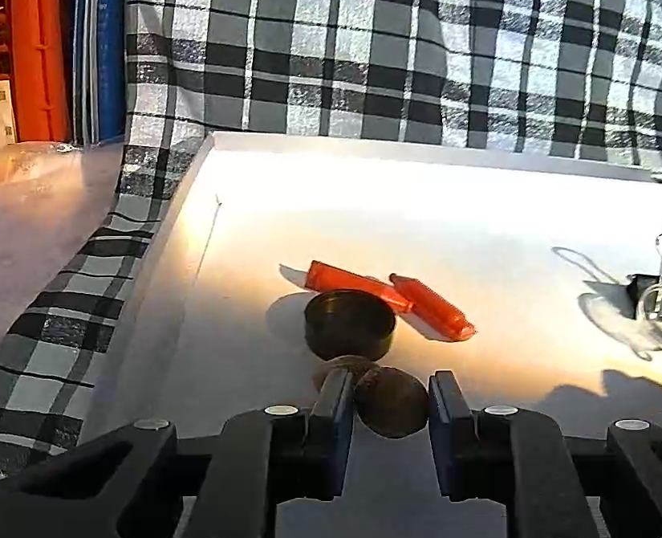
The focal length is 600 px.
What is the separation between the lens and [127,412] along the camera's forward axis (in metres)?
0.159

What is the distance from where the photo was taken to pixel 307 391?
0.201m

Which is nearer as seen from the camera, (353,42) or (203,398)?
(203,398)

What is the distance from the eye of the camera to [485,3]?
30.7cm

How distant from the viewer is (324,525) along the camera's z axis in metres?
0.158

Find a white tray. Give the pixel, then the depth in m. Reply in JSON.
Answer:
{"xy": [439, 216], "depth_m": 0.300}

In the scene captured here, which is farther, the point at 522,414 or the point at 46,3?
the point at 46,3

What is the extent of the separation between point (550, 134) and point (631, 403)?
0.605 feet

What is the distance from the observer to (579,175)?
31.1cm

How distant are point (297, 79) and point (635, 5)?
22.0 centimetres

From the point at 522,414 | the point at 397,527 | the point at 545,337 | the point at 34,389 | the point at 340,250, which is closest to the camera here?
the point at 522,414

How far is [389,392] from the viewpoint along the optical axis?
139 mm

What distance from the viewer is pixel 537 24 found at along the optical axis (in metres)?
0.314

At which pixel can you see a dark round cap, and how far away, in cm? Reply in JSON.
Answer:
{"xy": [351, 324], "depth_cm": 22.0}

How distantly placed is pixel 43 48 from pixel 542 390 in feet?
1.080

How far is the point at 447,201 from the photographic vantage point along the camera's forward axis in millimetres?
309

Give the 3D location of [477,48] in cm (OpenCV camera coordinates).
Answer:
(8.0, -12.4, 31.4)

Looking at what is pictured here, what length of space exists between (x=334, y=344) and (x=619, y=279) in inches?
5.96

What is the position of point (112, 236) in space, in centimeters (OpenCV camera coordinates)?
(-10.4, -1.4, 27.2)
